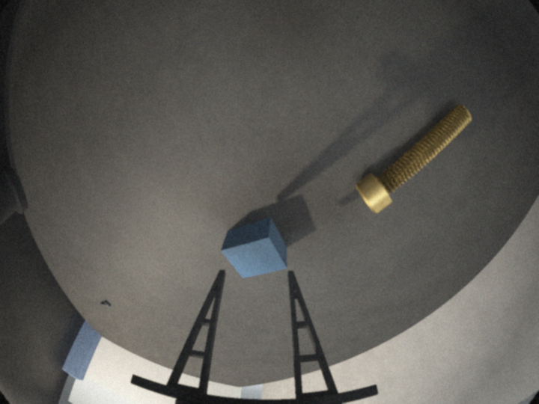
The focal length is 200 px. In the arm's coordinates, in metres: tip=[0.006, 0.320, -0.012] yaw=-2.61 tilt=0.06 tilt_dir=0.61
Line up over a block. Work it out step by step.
Block: pixel (255, 248)
Where the gripper would land: (258, 256)
Error right in the picture ≈ -0.002 m
Error up in the picture ≈ 0.008 m
Picture right, in the arm's axes = (cos(yaw), sin(yaw)) = (cos(-2.61), sin(-2.61)) = (-0.862, -0.507)
Picture up, in the arm's axes = (-sin(yaw), cos(yaw)) = (0.507, -0.862)
Move = error right × picture right + error up × picture up = -0.002 × (-0.862, -0.507) + 0.008 × (0.507, -0.862) = (0.006, -0.006) m
New position = tip + move = (0.006, 0.320) + (0.006, -0.006) = (0.012, 0.314) m
Length of the move = √(0.006² + (-0.006)²) = 0.008 m
Lined up before the move (within 0.02 m)? 0.008 < 0.02, so yes
